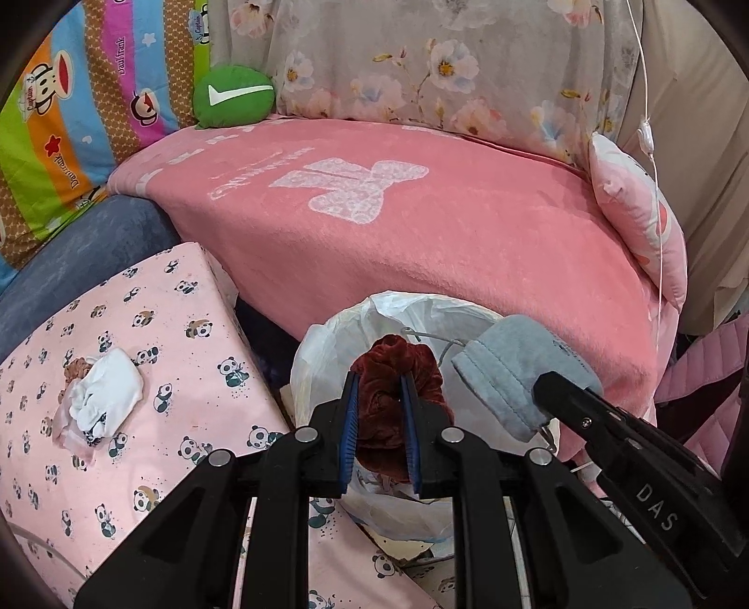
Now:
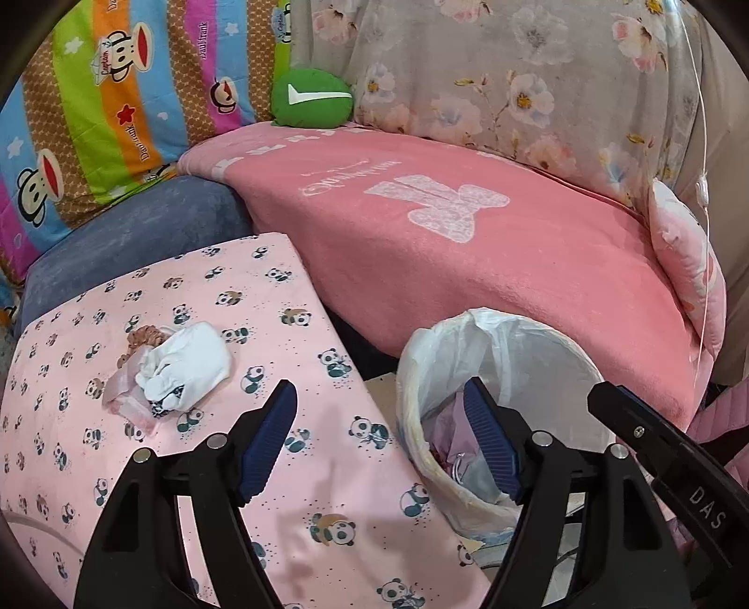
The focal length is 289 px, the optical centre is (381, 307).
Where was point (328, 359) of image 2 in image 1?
[226, 368]
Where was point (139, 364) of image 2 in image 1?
[70, 397]
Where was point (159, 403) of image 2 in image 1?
[90, 432]
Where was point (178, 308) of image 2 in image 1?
[102, 336]
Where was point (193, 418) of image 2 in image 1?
[120, 442]
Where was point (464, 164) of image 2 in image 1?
[384, 140]
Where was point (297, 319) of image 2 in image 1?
[200, 330]
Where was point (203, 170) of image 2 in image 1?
[129, 187]
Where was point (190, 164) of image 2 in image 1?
[117, 183]
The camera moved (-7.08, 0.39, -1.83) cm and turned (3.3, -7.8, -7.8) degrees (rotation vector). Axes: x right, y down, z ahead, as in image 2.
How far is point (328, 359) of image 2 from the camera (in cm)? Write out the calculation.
Match in image 1: (226, 368)
Lens distortion: too large to triangulate
Depth ≈ 28.3 cm
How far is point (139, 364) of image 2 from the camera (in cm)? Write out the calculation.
Match in image 1: (70, 397)
Lens distortion: too large to triangulate
Depth ≈ 20.2 cm
